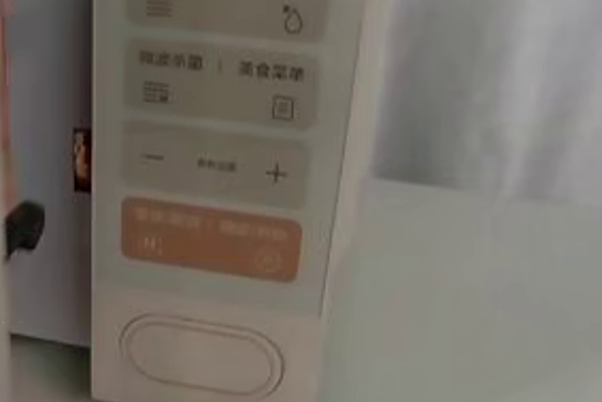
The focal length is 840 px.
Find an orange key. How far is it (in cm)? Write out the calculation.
Location: (213, 243)
Edge pixels: (121, 226), (300, 252)
Apparent size = sqrt((300 - 121)^2 + (252 - 226)^2) = 181 px
Actual size: about 5.9 cm
Distance = focal length * actual size / apparent size = 840 * 5.9 / 181 = 27.4 cm
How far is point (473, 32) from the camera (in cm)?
57.9
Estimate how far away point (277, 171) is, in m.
0.255
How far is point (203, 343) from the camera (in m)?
0.289
